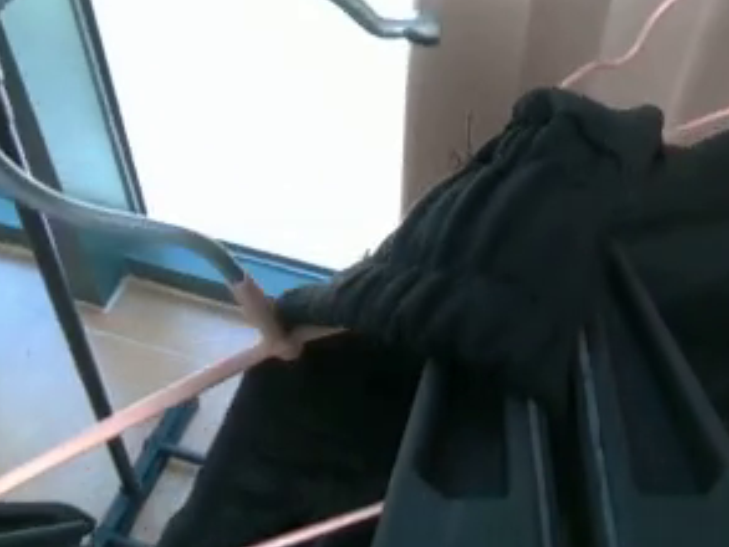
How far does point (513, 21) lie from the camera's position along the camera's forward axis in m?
0.783

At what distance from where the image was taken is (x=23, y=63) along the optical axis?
1.144 m

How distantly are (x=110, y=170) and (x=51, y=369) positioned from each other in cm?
35.7

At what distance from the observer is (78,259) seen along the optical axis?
4.785 feet

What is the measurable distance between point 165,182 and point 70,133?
0.228 m

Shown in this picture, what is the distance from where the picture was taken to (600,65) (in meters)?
0.711

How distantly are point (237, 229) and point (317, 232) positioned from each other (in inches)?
6.45

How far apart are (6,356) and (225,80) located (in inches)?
24.66

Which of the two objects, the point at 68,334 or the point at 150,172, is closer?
the point at 68,334

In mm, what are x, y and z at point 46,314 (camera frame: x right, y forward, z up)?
(-567, 1533, -74)

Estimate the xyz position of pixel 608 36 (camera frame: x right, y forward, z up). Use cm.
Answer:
(22.0, 70.0, 21.5)

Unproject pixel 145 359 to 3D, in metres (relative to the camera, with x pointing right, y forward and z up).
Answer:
(-0.377, 1.467, -0.150)

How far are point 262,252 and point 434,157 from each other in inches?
28.93

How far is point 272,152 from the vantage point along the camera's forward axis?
135.9 cm

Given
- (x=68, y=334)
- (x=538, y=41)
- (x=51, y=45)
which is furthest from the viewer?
(x=51, y=45)

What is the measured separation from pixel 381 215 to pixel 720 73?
71.9 cm

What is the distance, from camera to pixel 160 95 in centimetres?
134.5

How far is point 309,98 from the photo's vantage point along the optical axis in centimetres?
124.1

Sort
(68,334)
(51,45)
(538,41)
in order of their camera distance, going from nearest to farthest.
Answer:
(538,41), (68,334), (51,45)

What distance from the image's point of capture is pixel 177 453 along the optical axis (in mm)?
1328

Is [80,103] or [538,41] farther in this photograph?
[80,103]

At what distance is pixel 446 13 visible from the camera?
0.741 metres
